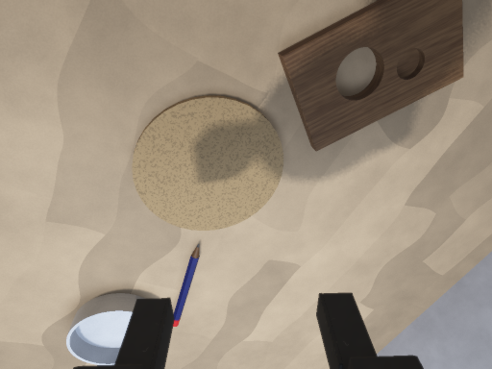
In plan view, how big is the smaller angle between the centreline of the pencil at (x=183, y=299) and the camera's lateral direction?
72°
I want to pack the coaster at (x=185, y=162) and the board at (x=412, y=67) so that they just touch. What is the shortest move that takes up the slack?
0.019 m
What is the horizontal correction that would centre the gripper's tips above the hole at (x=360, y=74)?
0.117 m
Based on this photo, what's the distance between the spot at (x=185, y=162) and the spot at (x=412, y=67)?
0.157 m
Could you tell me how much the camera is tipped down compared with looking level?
55°
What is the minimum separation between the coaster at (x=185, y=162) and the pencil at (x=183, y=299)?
0.013 m
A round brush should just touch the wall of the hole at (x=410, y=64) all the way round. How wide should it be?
0.019 m
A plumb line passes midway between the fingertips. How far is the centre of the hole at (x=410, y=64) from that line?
0.147 m
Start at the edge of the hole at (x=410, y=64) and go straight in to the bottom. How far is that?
0.005 m
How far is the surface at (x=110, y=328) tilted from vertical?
90°
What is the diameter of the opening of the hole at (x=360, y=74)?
0.031 m
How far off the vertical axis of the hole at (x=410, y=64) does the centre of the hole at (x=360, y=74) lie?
0.033 m
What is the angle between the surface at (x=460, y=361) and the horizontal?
90°
